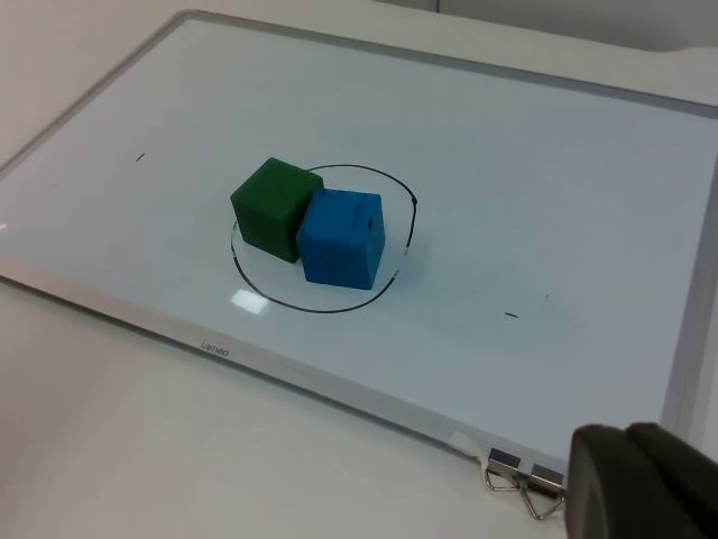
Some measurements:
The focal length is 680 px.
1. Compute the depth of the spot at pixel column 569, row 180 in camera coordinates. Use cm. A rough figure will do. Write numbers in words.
fifty-five centimetres
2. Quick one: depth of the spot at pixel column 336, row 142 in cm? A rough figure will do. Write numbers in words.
sixty-one centimetres
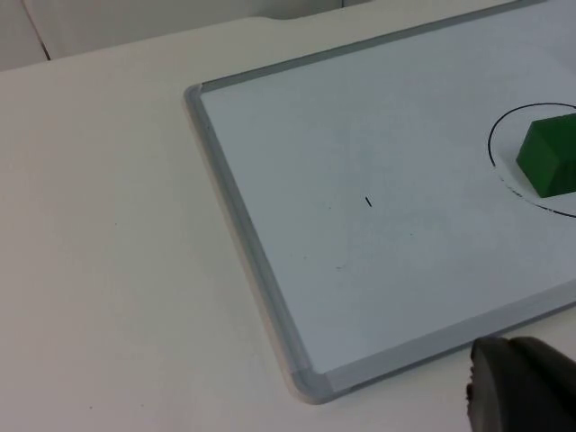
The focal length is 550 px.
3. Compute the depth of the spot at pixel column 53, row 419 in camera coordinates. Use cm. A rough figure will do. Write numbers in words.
forty centimetres
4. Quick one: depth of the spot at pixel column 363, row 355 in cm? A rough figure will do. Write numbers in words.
forty-one centimetres
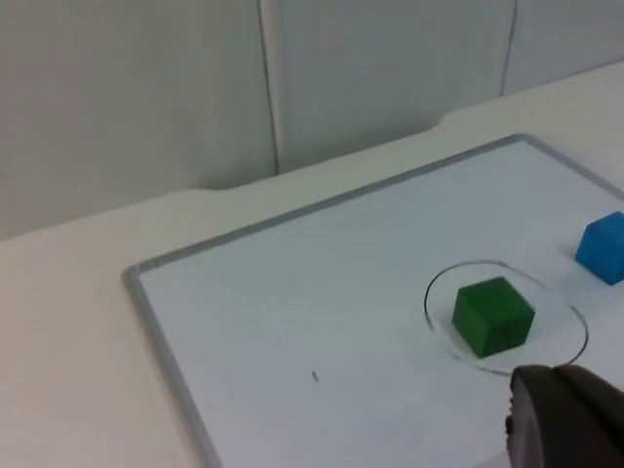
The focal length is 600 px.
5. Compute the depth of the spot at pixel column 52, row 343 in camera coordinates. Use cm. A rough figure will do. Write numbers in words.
fifty-nine centimetres
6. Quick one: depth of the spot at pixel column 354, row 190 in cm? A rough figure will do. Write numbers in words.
seventy-eight centimetres
